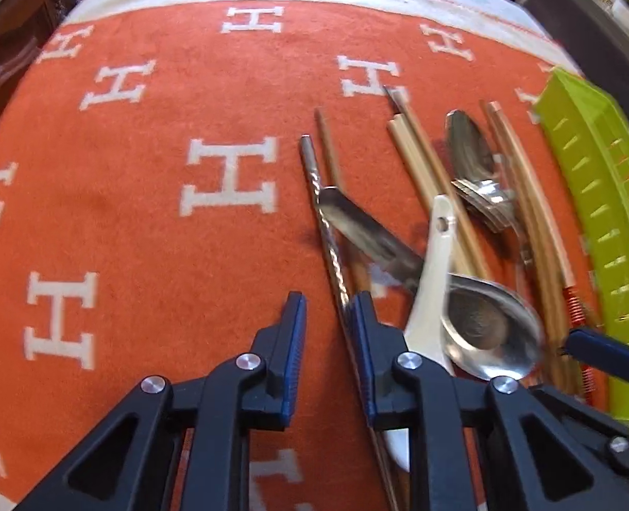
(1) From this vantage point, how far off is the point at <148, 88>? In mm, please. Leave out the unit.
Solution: 158
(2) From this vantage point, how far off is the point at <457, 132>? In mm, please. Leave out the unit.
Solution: 155
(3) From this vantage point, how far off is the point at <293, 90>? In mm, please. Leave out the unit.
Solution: 172
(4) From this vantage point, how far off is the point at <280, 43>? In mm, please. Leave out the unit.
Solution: 186
